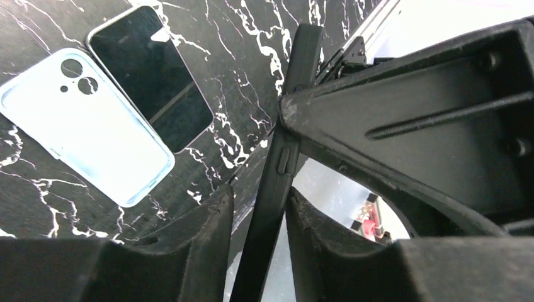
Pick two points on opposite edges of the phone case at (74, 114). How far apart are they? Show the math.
Physical span: about 15.2 cm
Opposite edges: (29, 69), (150, 190)
Span in the image = sqrt((150 - 29)^2 + (190 - 69)^2) = 171 px
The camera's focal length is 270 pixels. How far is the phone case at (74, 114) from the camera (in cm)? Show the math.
Depth = focal length * physical span / span in the image = 270 * 15.2 / 171 = 24.0 cm
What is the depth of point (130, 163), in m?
0.28
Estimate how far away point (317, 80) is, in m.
0.49
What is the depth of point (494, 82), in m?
0.09
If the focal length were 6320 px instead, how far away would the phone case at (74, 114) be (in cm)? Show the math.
Depth = focal length * physical span / span in the image = 6320 * 15.2 / 171 = 561.8 cm
